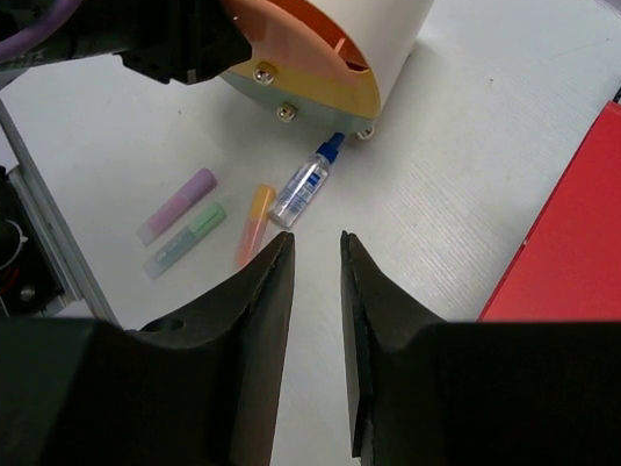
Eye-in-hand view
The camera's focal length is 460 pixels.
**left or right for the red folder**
right

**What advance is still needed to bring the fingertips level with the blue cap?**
11.7in

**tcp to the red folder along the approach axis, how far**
1.9in

